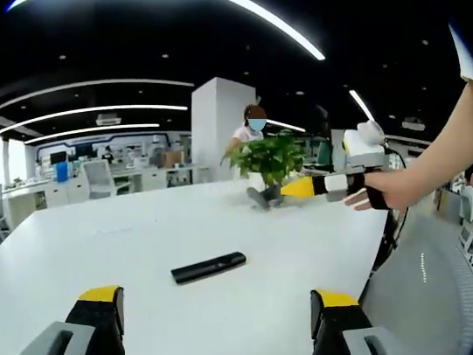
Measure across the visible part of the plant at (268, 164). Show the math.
Actual size ≈ 20.2 cm
Edges: (262, 140), (274, 184)
Size in the image = √((274 - 262)² + (184 - 140)²) = 46 px
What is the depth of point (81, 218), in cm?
61.8
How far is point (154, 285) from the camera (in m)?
0.289
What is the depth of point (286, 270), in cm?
32.7
